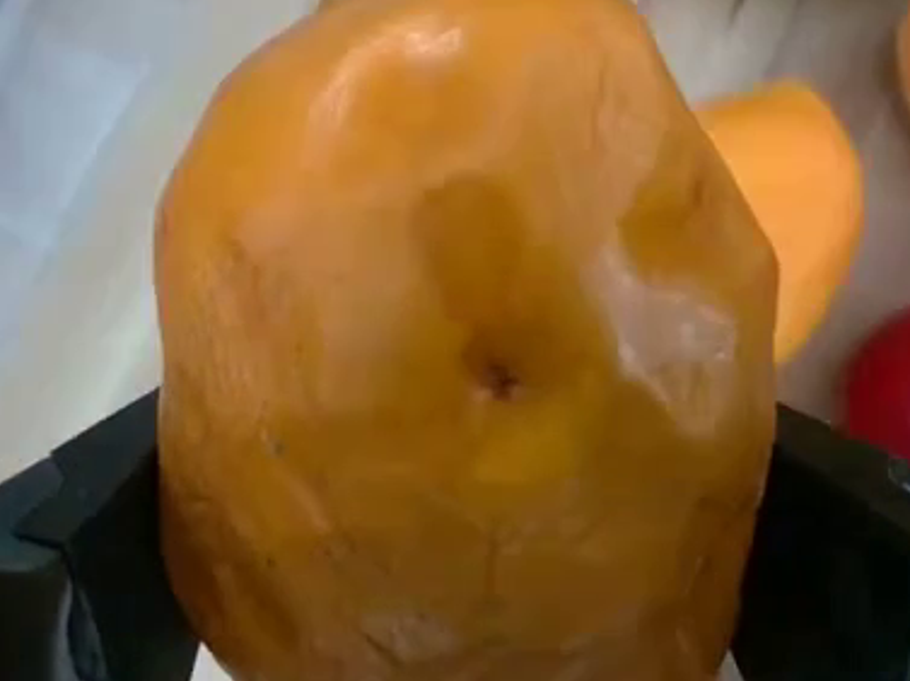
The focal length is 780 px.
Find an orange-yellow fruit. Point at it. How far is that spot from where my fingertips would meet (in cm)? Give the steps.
Where the fingertips would meet: at (447, 401), depth ≈ 11.0 cm
Orange-yellow fruit: at (467, 259), depth ≈ 6.0 cm
Forward = object depth - fingertip depth = 6.0 - 11.0 = -5.0 cm
Right of the fingertips ≈ -0.3 cm
Down from the fingertips ≈ -1.9 cm
Distance = √(forward² + right² + down²) = √((-5.0)² + (-0.3)² + (-1.9)²) = 5.4 cm
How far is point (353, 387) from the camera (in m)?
0.062
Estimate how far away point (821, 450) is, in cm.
7.6
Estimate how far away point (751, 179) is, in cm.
18.2
